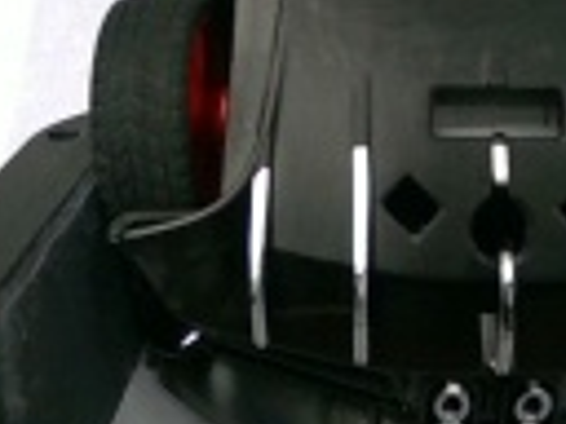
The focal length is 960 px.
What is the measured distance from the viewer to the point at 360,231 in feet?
0.227

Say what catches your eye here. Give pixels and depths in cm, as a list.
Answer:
- black toy car (493,11): 7.3 cm

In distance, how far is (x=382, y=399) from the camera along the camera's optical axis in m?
0.085

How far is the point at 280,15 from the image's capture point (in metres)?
0.075

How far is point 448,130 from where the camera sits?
0.234 ft

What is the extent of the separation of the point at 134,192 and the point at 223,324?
0.012 metres

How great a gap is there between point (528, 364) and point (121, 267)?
0.034 meters

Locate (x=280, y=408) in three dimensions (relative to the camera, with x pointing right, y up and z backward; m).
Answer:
(0.000, -0.017, -0.087)

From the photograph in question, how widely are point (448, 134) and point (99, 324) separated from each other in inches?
1.24

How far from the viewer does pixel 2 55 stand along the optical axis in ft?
0.381

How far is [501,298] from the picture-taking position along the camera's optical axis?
6.8cm

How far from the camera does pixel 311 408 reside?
8.7cm

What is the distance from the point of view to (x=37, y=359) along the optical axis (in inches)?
2.70

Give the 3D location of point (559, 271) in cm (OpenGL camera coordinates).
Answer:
(2.0, -0.4, -6.7)
